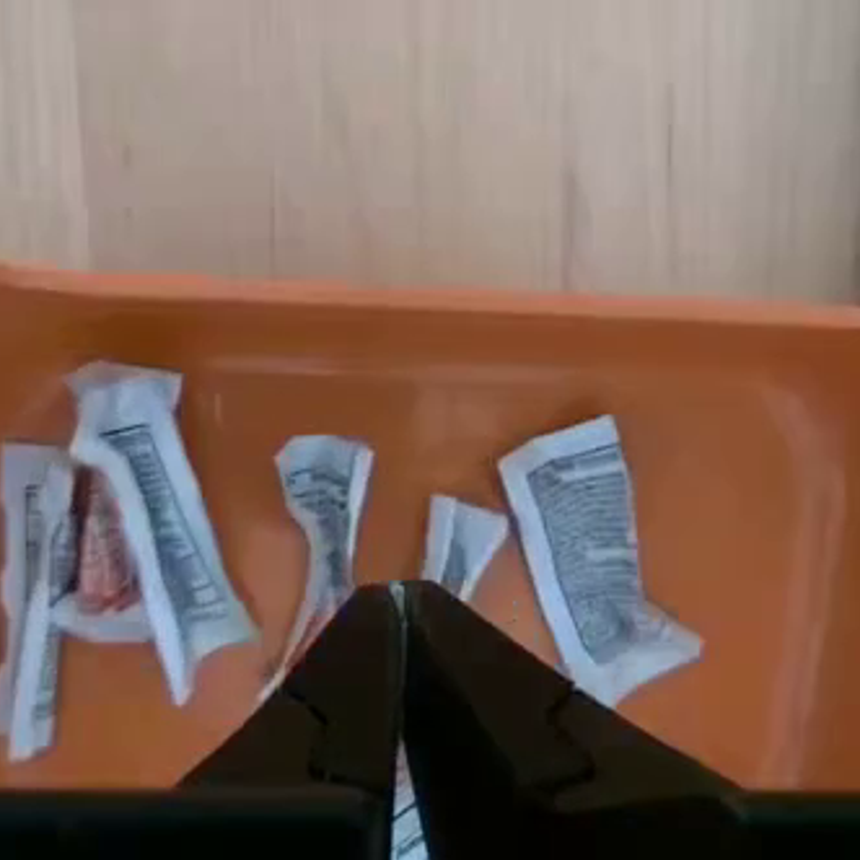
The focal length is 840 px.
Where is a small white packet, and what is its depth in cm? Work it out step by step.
Location: (620, 635)
Opposite edges: (538, 585), (637, 546)
Apparent span = sqrt((637 - 538)**2 + (585 - 546)**2) = 106 px
Real span ~ 2.2 cm
Distance from the camera = focal length * real span / apparent span = 840 * 2.2 / 106 = 17.4 cm
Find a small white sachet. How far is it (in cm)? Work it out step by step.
Location: (37, 470)
Opposite edges: (23, 758), (36, 447)
Apparent span = sqrt((36 - 23)**2 + (758 - 447)**2) = 311 px
Real span ~ 6.5 cm
Distance from the camera = focal length * real span / apparent span = 840 * 6.5 / 311 = 17.6 cm
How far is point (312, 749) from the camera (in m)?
0.063
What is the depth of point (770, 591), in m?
0.177
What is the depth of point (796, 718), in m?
0.182
